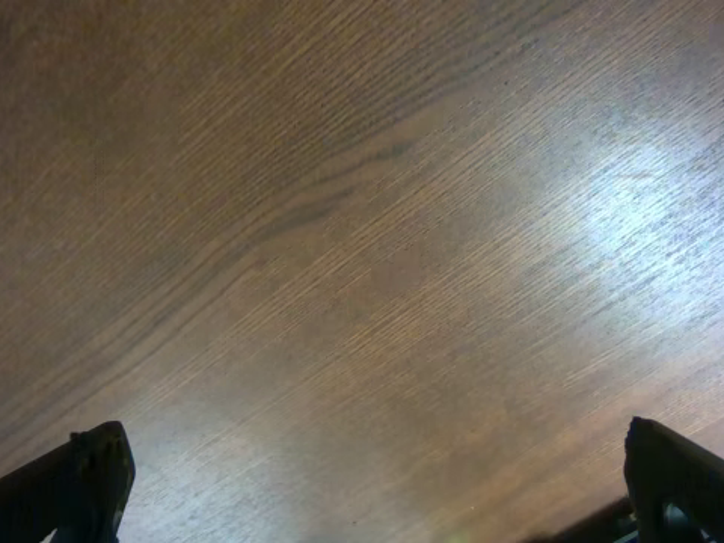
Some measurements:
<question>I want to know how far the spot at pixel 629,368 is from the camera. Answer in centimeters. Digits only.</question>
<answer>31</answer>
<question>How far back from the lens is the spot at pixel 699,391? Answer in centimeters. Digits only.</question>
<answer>32</answer>
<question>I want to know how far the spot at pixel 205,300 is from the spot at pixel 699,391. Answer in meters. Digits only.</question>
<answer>0.32</answer>
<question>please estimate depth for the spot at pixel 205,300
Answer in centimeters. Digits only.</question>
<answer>27</answer>
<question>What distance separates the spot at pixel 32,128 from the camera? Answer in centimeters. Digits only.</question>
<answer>23</answer>
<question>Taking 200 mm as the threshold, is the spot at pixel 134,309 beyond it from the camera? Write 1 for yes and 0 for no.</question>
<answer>1</answer>
